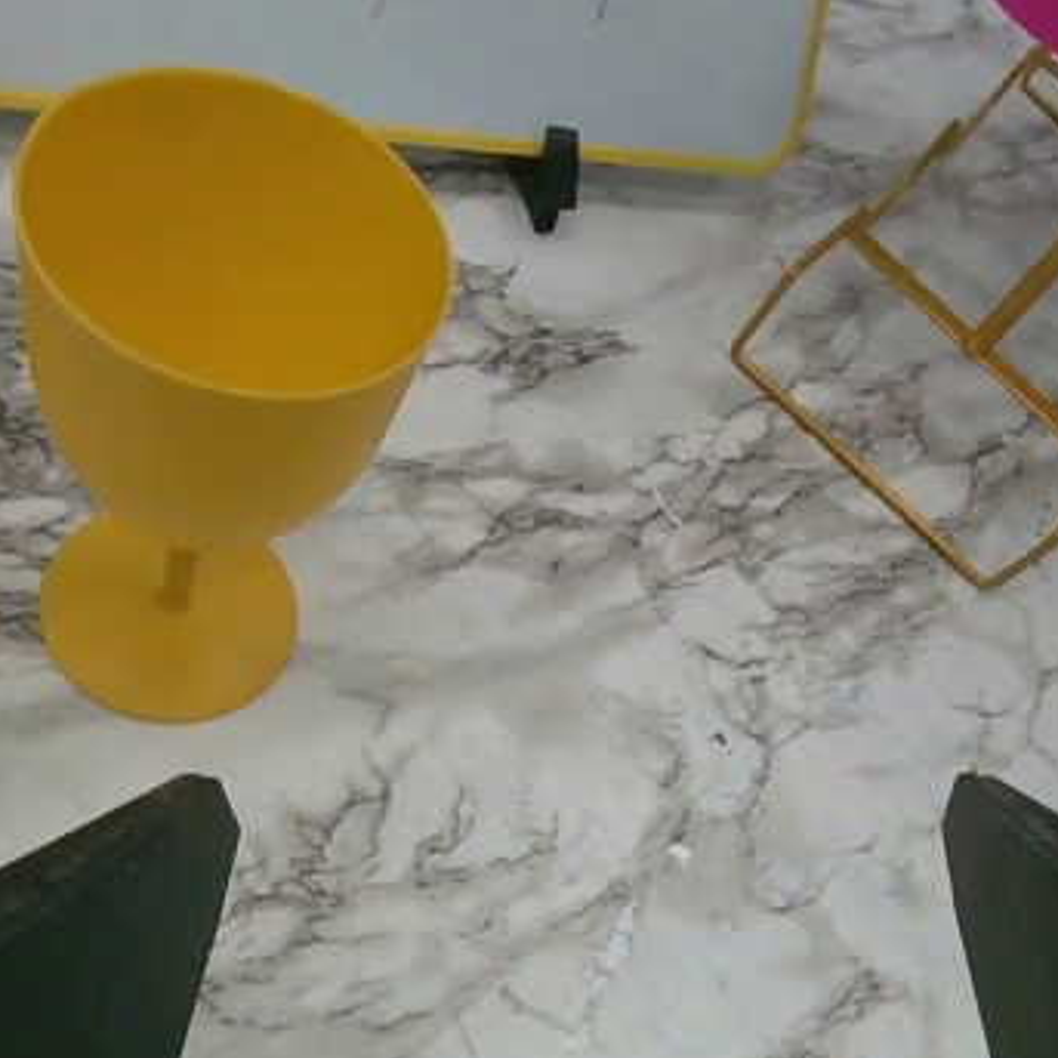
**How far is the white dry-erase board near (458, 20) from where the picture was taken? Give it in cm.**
44.6 cm

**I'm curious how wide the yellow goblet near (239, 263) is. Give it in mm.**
74 mm

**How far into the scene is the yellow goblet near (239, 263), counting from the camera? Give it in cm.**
28.3 cm

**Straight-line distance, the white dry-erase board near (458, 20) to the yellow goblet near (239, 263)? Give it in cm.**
21.9 cm

